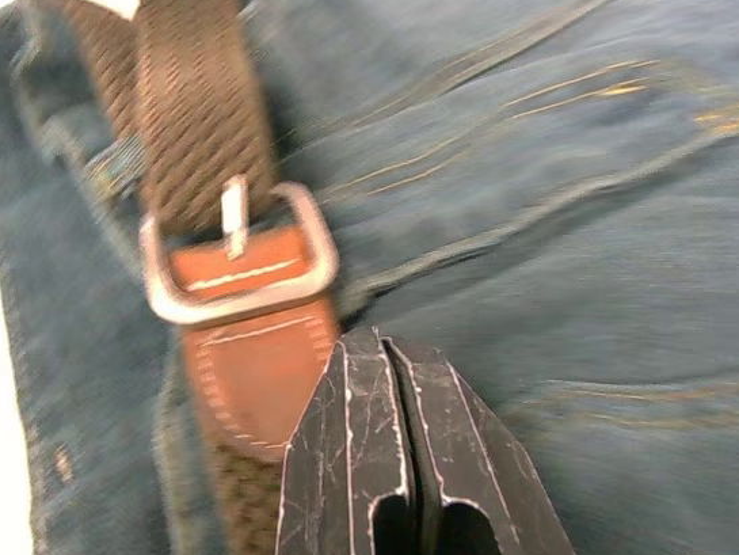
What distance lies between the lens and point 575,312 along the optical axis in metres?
0.118

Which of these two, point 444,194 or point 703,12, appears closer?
point 444,194

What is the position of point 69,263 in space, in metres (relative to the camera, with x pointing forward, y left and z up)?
(0.143, 0.082, 0.004)

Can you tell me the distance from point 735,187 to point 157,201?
0.142 m

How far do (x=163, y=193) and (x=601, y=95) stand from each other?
129mm

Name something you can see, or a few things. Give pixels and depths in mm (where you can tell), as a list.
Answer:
- braided belt (191, 94)
- buckle (236, 257): 123 mm

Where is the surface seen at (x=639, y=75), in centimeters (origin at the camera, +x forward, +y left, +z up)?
(16.7, -8.3, 6.2)

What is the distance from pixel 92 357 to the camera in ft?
0.419

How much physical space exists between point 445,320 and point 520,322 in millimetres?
16

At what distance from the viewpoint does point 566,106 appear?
0.162m

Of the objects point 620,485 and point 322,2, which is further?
point 322,2

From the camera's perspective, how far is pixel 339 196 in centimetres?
14.7

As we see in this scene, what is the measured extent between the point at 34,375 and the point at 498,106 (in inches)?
5.88

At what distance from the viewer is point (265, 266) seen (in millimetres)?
122

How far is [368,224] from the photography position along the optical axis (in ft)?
0.451

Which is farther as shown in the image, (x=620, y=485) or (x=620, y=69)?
(x=620, y=69)

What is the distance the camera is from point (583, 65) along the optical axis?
175 millimetres

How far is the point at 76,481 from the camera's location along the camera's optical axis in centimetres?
10.9
